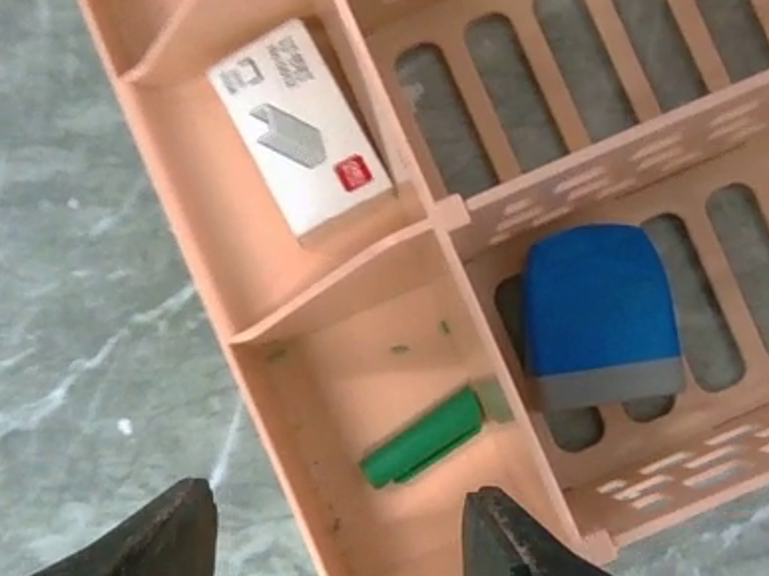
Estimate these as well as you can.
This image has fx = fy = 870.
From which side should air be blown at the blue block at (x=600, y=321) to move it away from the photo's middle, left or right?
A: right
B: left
B
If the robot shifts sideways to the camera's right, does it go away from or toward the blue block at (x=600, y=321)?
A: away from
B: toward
B
